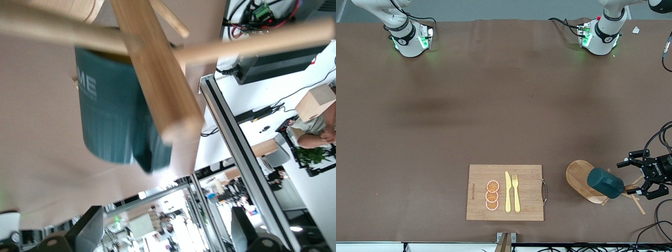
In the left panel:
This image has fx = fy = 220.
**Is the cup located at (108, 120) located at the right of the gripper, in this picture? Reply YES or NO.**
NO

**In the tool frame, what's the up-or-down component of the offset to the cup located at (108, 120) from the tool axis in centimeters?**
7.4 up

